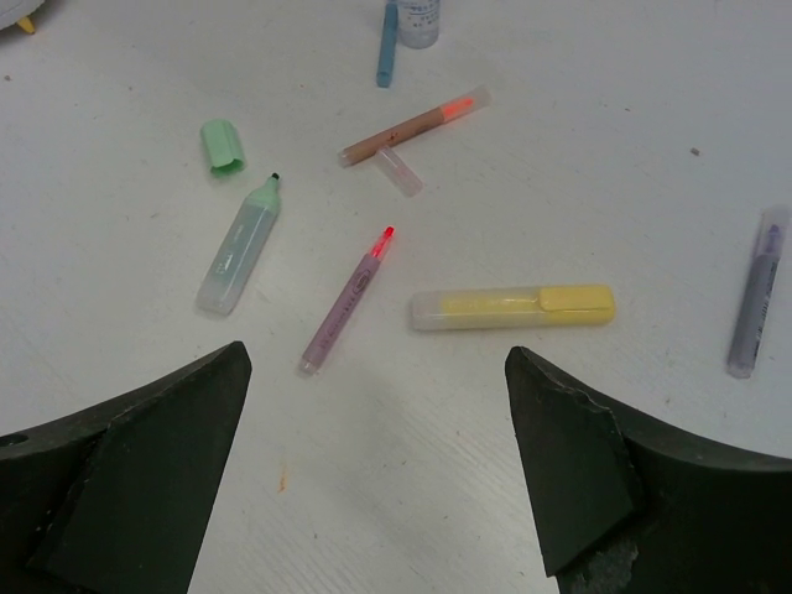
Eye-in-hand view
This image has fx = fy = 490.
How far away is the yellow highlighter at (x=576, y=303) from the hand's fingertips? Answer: Estimated at 170 mm.
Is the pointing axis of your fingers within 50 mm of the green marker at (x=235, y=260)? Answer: Nope
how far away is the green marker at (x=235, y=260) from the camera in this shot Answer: 303 mm from the camera.
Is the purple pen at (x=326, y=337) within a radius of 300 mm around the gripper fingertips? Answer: Yep
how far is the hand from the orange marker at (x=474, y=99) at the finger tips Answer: The orange marker at (x=474, y=99) is 275 mm away.
